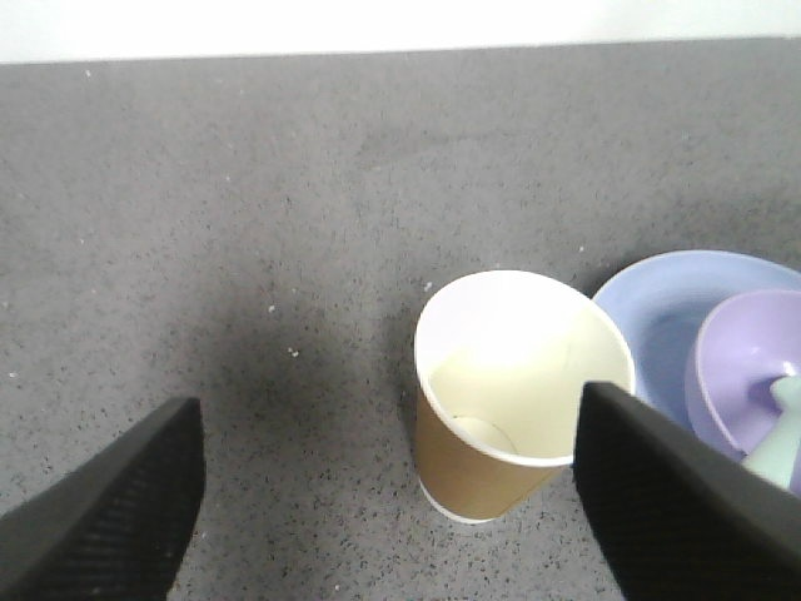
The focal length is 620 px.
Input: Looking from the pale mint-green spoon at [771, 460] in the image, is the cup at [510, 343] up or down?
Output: Up.
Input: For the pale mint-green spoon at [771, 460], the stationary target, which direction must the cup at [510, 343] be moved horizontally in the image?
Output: Right.
